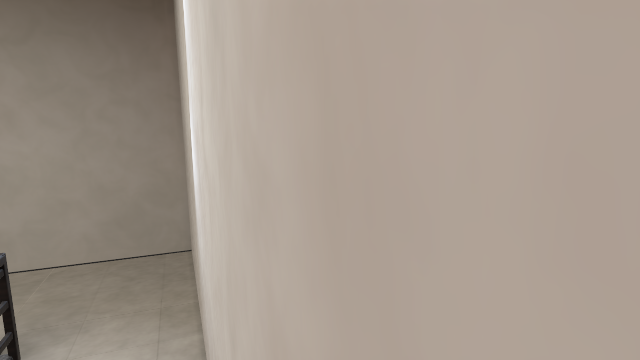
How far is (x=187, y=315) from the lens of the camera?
3123 mm

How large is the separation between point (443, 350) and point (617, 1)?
11.7 cm

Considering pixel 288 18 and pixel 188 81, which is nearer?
pixel 288 18

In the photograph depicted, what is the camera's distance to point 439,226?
0.14 meters

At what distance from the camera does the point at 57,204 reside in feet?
13.84

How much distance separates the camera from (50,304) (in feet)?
11.07

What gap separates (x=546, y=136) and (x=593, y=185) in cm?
1.6

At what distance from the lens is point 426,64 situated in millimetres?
141

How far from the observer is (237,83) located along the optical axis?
0.55m

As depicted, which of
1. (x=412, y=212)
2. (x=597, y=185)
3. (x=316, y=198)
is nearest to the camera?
(x=597, y=185)

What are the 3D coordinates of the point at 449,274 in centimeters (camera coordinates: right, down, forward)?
(4.5, 3.3, 13.7)

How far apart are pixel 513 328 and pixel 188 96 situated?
2.31m

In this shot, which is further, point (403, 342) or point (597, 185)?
point (403, 342)

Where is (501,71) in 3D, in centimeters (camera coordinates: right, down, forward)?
(5.0, -3.0, 10.9)

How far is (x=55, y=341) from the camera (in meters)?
2.79

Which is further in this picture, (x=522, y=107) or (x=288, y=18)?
(x=288, y=18)

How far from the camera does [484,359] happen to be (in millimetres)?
124

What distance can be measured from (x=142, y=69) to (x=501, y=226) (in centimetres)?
480.8

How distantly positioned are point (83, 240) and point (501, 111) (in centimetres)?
503.0

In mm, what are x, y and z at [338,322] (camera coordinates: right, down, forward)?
(11, 87, 243)

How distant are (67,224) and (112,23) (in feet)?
7.16

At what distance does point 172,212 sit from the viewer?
4623mm

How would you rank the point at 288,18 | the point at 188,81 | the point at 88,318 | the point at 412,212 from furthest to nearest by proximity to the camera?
the point at 88,318, the point at 188,81, the point at 288,18, the point at 412,212
